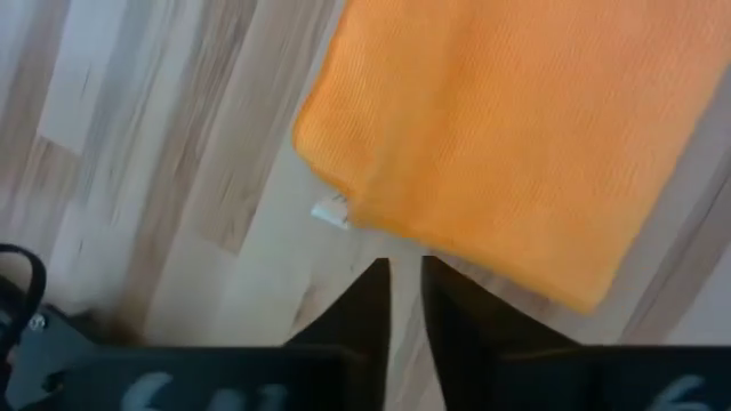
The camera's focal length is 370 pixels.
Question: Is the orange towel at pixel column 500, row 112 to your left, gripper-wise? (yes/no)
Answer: No

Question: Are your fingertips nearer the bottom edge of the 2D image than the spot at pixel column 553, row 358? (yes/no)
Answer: No

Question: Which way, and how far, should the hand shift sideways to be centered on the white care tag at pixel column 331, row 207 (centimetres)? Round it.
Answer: Left: 3 centimetres

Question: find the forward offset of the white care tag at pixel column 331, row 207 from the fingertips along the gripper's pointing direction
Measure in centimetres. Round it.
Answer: 8 centimetres

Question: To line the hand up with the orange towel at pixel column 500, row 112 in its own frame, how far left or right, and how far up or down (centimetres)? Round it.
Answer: Right: 5 centimetres and up: 4 centimetres

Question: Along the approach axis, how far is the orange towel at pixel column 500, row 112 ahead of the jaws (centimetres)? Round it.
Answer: 6 centimetres

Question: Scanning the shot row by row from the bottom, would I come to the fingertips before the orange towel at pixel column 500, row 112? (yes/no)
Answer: Yes

